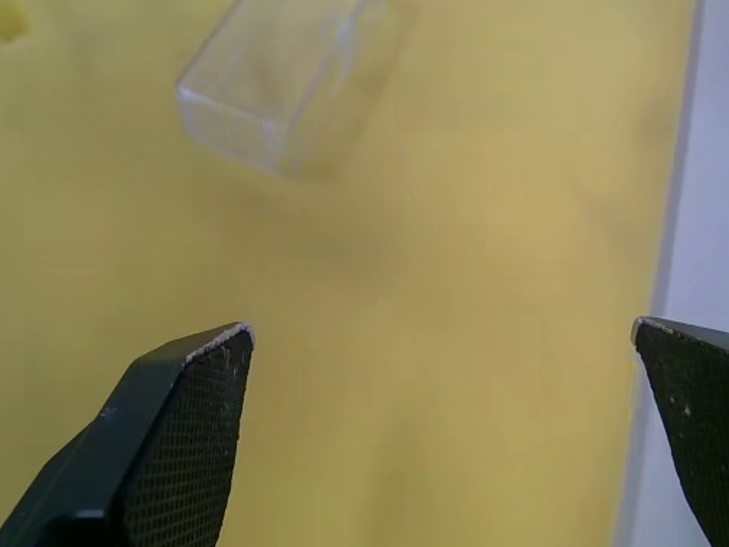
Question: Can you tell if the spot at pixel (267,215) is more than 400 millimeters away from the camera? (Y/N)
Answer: N

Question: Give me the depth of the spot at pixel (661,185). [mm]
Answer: About 206 millimeters.

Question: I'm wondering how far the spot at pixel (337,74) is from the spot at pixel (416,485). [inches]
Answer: 5.5 inches

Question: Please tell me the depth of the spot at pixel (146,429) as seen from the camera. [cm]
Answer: Roughly 6.3 centimeters.

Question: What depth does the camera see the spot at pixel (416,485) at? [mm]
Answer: That's 135 millimeters.

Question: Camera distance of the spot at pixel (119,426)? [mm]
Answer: I'd say 64 millimeters.

